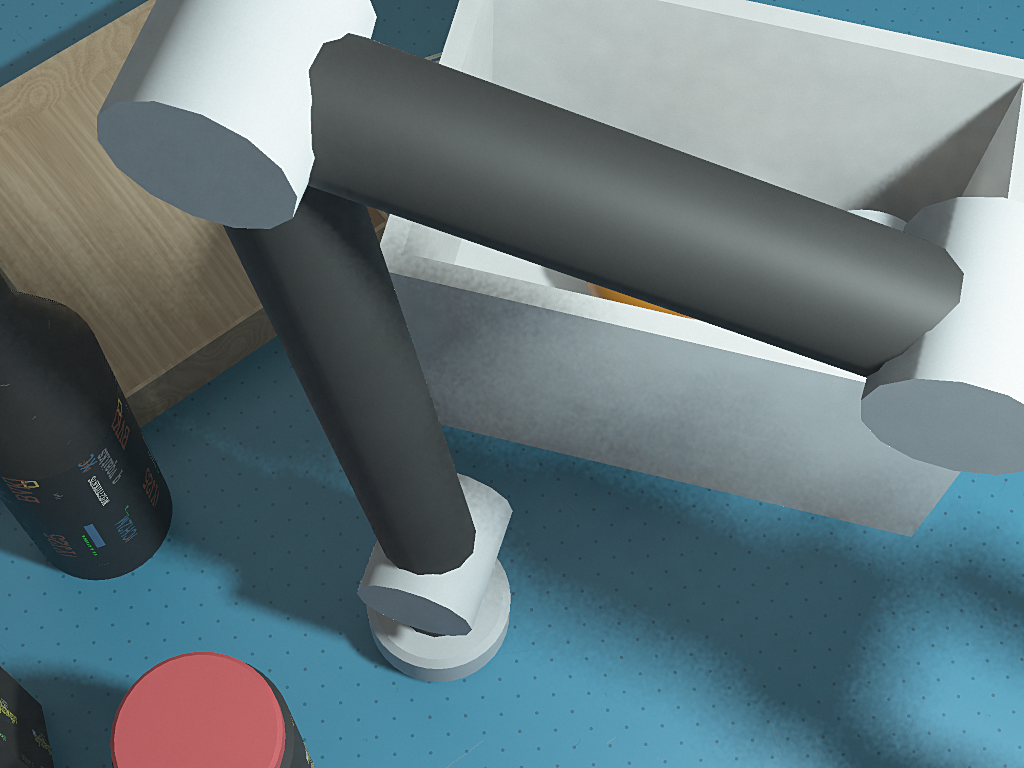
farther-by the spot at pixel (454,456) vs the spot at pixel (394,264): 0.14m
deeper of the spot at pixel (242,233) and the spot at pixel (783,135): The spot at pixel (783,135)
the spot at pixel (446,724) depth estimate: 0.84m
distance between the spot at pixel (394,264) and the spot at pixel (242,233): 0.28m
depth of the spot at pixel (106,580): 0.87m
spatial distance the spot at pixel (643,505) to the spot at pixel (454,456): 0.11m
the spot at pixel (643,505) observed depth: 0.89m
